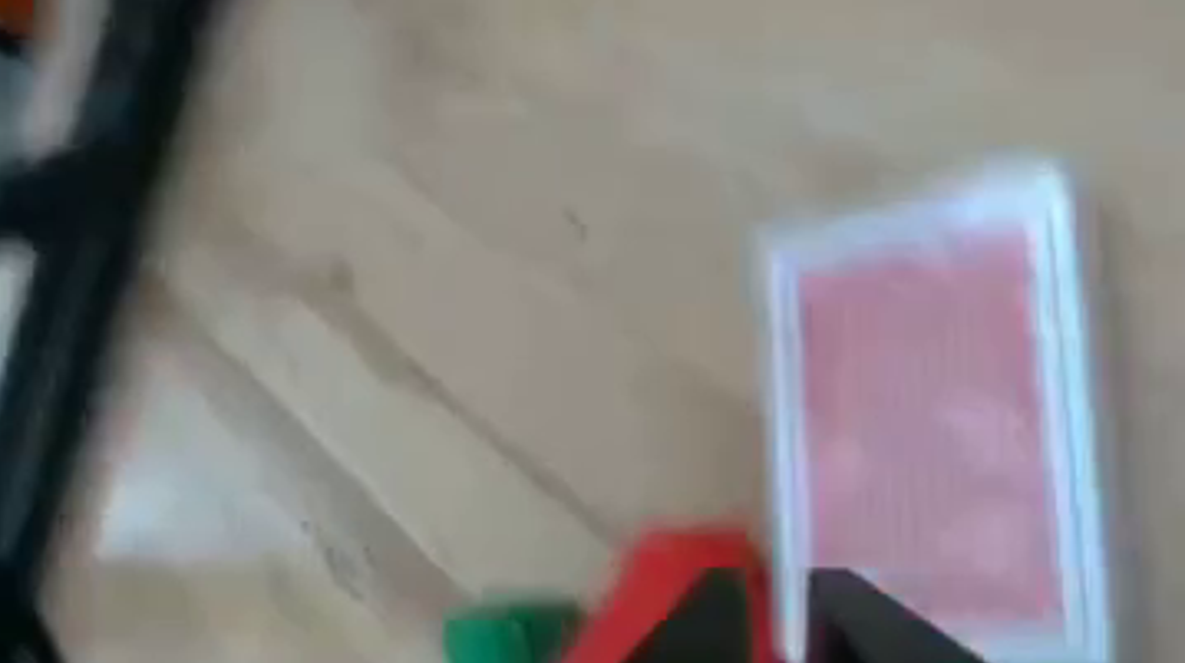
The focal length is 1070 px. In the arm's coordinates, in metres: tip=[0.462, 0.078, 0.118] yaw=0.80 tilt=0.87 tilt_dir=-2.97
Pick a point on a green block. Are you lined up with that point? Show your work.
Green block: at (509, 638)
Going straight down, the gripper lands at: (1167, 583)
Offset right in the image ≈ -0.142 m
Offset up in the image ≈ -0.016 m
Image right, in the arm's axes = (cos(yaw), sin(yaw)) = (cos(0.80), sin(0.80)) = (0.697, 0.717)
Image up, in the arm's axes = (-sin(yaw), cos(yaw)) = (-0.717, 0.697)
Move = offset right × image right + offset up × image up = -0.142 × (0.697, 0.717) + (-0.016) × (-0.717, 0.697) = (-0.088, -0.113) m
New position = tip + move = (0.462, 0.078) + (-0.088, -0.113) = (0.374, -0.035) m
Length of the move = √((-0.088)² + (-0.113)²) = 0.143 m
Lined up (within 0.02 m)? 0.143 ≥ 0.02, so no
